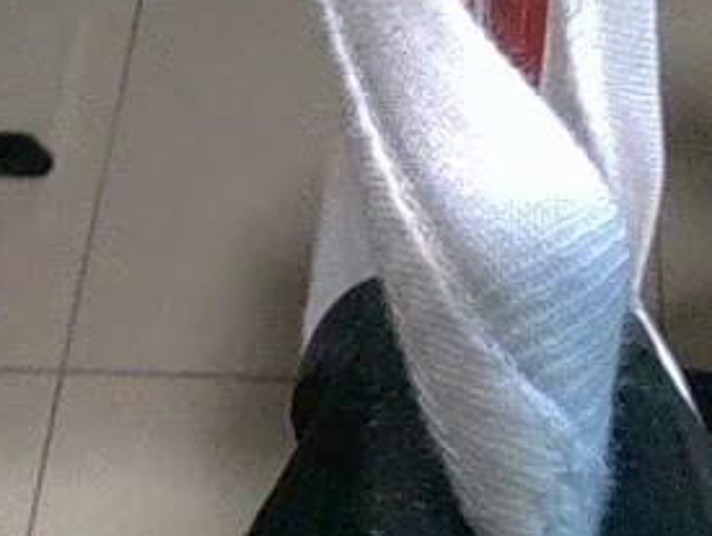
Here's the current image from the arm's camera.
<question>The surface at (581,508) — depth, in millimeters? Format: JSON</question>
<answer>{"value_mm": 59}</answer>
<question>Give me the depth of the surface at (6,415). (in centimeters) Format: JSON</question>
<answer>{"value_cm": 96.5}</answer>
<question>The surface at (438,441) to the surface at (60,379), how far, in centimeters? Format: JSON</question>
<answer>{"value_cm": 95.5}</answer>
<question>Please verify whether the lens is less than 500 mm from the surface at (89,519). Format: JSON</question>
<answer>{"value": false}</answer>
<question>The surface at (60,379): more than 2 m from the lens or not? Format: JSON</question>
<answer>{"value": false}</answer>
